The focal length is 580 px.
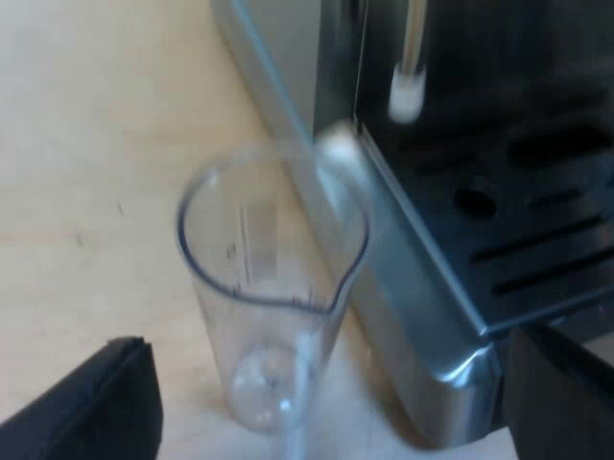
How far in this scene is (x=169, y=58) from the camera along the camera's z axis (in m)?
0.365

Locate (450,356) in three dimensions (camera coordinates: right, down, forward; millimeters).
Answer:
(48, 39, 205)

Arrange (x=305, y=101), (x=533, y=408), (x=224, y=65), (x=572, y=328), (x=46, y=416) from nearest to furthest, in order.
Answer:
1. (x=46, y=416)
2. (x=533, y=408)
3. (x=572, y=328)
4. (x=305, y=101)
5. (x=224, y=65)

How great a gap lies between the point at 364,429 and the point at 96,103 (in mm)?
236

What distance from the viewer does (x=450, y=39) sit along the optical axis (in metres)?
0.244

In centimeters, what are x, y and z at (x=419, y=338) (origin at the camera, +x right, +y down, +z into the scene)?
(3.8, 3.4, 21.0)

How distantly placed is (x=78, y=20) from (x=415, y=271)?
29.2 cm

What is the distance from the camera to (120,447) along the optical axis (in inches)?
3.92

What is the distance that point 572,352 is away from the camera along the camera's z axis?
100mm

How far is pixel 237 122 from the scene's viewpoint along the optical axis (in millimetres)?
339

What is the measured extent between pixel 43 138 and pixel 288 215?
141 mm

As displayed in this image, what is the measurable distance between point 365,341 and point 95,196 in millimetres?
156

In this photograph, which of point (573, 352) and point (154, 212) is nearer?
point (573, 352)

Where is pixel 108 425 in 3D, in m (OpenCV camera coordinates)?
(-0.033, 0.029, 0.095)

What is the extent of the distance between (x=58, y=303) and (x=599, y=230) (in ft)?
0.772

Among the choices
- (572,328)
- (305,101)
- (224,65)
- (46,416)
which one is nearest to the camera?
(46,416)

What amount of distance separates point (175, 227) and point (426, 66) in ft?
0.464

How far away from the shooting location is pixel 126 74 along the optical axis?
35.3 centimetres

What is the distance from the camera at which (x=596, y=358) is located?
98 millimetres

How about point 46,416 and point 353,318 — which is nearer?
point 46,416

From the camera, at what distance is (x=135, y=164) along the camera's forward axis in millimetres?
315

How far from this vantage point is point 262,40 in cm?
29.6

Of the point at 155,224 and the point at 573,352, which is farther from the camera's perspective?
the point at 155,224
